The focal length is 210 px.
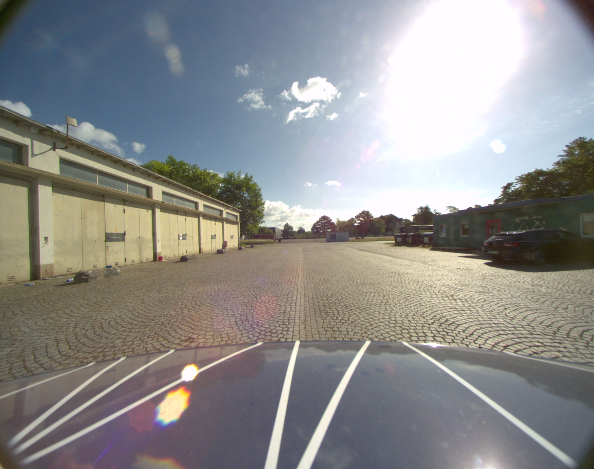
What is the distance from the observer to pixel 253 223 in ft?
127

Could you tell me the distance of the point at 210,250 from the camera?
71.4 feet

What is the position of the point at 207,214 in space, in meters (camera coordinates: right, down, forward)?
(-8.81, -2.18, 20.23)

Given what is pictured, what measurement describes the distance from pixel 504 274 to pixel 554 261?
8.41 feet

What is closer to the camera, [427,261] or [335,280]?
[335,280]

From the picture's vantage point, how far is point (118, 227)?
10974 millimetres

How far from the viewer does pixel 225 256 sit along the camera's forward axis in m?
17.2

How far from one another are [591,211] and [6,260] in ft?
76.9

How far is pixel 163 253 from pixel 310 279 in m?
11.6

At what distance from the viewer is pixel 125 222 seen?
1139 centimetres

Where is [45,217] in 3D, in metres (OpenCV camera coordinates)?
(-9.41, -0.72, 7.77)

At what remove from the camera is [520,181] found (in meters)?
30.9

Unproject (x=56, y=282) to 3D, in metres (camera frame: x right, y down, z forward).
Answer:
(-9.03, 1.70, 7.78)

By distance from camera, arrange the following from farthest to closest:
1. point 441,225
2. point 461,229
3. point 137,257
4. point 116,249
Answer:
point 441,225
point 461,229
point 137,257
point 116,249

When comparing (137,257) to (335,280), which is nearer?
(335,280)

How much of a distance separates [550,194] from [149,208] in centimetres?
4615

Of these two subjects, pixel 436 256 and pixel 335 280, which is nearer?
pixel 335 280

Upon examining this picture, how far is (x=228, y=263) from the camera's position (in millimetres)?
12799

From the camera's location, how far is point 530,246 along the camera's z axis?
8.65 meters

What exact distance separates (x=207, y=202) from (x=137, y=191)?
25.1 ft

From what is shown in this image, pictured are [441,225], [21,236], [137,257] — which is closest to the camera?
[21,236]

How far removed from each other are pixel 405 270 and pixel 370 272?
192 cm

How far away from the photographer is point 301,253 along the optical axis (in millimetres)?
20990
